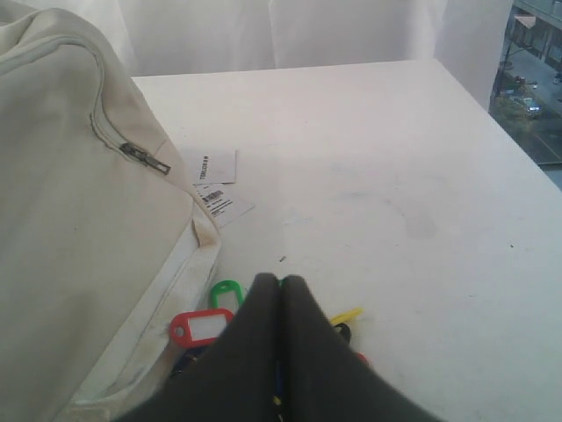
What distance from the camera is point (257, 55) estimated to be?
0.764 meters

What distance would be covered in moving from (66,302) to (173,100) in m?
0.443

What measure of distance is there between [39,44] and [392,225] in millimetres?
294

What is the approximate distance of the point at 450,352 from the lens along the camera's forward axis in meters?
0.278

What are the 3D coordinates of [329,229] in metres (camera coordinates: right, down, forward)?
(0.044, 0.034, 0.383)

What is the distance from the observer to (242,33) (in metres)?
0.742

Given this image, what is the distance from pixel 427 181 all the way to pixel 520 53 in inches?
91.25

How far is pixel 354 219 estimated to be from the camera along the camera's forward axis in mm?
393

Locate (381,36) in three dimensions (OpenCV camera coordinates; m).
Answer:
(0.176, -0.269, 0.755)

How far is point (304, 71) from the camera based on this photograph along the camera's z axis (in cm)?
70.1

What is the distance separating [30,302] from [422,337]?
0.236 m

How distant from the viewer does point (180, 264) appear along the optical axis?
1.022 feet

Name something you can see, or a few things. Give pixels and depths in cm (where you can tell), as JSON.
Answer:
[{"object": "window", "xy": [535, 79]}, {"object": "desk", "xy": [395, 158], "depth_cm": 47.0}]

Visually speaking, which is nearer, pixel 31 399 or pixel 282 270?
pixel 31 399

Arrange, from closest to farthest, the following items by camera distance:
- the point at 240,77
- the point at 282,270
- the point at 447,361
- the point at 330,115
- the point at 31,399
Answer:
the point at 31,399 < the point at 447,361 < the point at 282,270 < the point at 330,115 < the point at 240,77

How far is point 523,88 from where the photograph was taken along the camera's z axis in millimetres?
2131

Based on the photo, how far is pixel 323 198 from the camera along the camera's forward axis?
0.422 metres

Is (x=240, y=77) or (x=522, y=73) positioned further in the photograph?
(x=522, y=73)
